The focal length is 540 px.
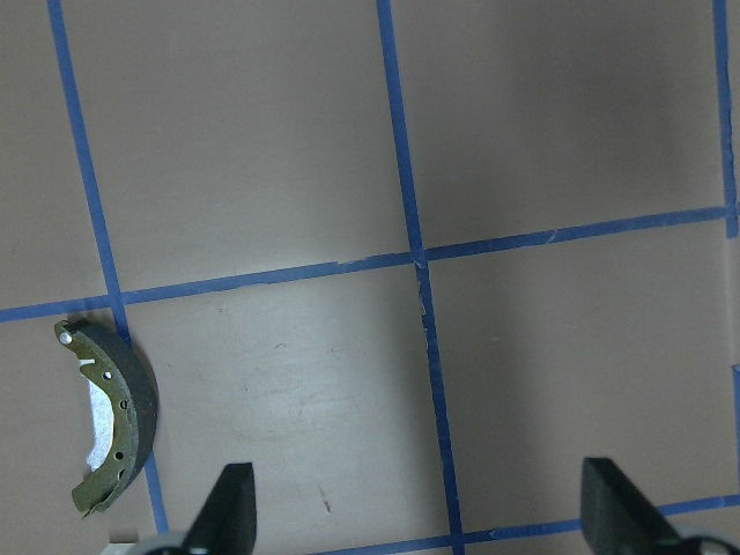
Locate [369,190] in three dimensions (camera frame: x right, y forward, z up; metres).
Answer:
(-0.003, 0.411, 0.069)

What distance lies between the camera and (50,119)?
40.5cm

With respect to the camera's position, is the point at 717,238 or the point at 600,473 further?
the point at 717,238

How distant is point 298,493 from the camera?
1.451 ft

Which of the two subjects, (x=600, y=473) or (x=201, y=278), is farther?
(x=201, y=278)

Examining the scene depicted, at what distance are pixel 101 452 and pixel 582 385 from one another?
1.270ft

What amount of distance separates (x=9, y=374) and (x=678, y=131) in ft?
1.83

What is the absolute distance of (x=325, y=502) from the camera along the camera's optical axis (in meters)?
0.44

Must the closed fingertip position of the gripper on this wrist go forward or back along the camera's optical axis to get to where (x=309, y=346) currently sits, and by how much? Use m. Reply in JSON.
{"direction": "forward", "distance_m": 0.266}

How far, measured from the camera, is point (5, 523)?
0.45 m

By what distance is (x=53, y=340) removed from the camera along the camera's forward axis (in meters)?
0.43

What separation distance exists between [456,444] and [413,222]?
0.18 meters

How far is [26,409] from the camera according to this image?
0.43 m

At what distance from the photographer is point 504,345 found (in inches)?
16.76

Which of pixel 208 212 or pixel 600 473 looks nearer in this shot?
pixel 600 473

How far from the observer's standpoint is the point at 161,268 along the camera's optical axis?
41.9 centimetres

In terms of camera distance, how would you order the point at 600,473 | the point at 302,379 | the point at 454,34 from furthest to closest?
the point at 302,379 > the point at 454,34 > the point at 600,473

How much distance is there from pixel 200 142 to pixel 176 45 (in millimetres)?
72

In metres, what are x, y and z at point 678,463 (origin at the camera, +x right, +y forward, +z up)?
(0.250, 0.438, -0.150)

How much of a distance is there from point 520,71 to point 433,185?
0.347ft

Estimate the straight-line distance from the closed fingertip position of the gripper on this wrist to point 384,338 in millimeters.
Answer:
265

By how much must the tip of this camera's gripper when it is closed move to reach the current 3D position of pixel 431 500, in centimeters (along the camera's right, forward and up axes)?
(3.6, 28.2, -12.5)

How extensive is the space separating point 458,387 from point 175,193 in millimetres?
269

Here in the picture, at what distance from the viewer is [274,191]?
41.1 cm

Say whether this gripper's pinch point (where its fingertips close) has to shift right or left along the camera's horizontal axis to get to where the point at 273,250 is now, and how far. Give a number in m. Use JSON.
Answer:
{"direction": "left", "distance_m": 0.090}

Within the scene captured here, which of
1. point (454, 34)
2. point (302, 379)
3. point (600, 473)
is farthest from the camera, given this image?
point (302, 379)

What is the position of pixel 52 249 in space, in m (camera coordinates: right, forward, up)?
(-0.250, 0.418, 0.024)
